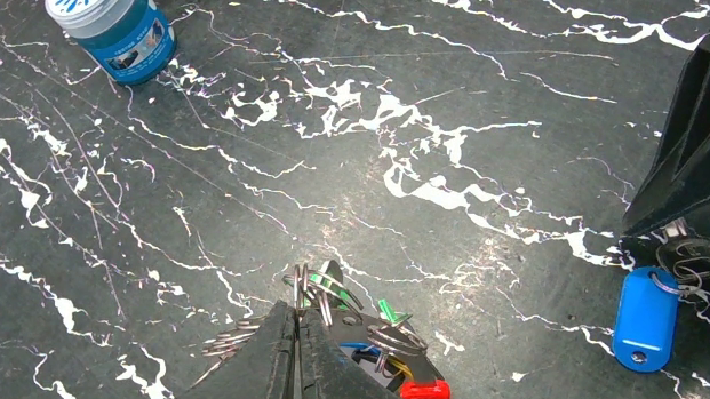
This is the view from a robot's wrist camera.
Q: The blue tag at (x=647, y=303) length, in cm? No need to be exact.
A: Approximately 5 cm.
